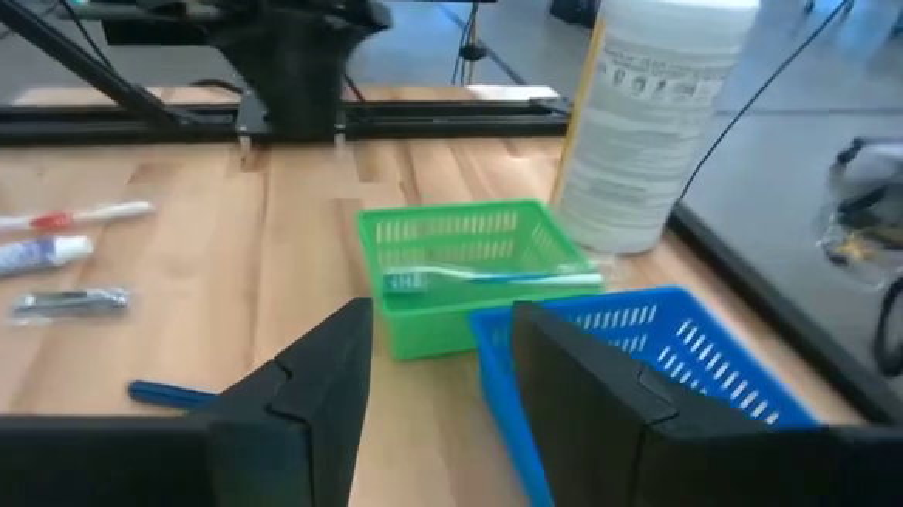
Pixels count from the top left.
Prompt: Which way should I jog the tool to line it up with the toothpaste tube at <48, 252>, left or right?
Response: Left.

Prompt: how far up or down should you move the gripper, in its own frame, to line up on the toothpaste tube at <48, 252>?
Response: 9.5 cm down.

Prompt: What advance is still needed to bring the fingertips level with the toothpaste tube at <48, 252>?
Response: 25.9 cm.

